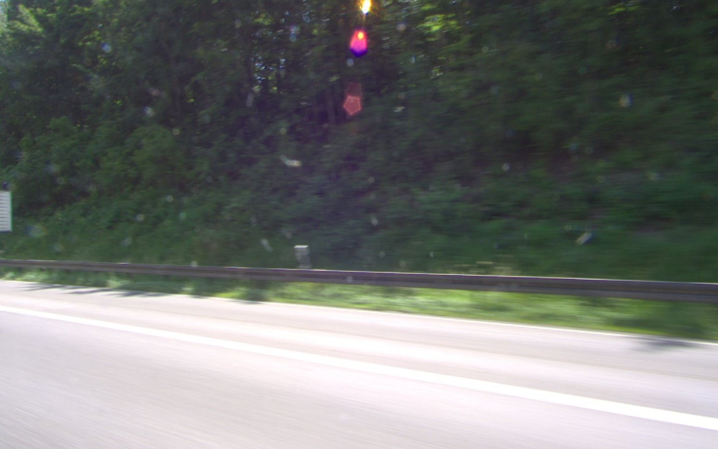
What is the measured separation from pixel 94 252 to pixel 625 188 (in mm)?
21523

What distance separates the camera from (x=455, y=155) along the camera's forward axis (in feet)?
59.6

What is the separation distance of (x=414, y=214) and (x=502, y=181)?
3127mm

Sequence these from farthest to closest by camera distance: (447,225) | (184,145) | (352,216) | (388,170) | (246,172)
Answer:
(184,145), (246,172), (388,170), (352,216), (447,225)

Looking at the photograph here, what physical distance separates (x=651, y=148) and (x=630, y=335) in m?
9.68

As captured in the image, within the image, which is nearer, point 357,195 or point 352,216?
point 352,216

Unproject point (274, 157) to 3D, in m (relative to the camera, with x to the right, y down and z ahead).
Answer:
(-4.04, -3.06, 21.65)

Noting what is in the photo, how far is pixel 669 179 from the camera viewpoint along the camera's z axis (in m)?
13.6

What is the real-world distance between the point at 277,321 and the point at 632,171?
39.6 ft

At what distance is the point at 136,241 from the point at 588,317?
1890 centimetres

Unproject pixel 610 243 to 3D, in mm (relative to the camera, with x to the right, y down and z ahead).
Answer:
(6038, 454, 11324)

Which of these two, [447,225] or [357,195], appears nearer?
[447,225]

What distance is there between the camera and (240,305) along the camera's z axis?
10720mm

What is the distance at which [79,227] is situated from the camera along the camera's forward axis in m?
24.0

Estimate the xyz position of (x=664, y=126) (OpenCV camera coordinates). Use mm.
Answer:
(9198, -2841, 14370)

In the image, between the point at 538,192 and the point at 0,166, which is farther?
the point at 538,192

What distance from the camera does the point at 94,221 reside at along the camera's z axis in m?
24.5

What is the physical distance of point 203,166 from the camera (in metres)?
23.5

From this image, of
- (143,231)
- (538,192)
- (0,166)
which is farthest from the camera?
(143,231)

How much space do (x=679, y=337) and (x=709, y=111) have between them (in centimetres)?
901

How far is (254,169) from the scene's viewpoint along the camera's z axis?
22392 millimetres

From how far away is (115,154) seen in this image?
27.7 m

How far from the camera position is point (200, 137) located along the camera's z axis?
26.2 metres
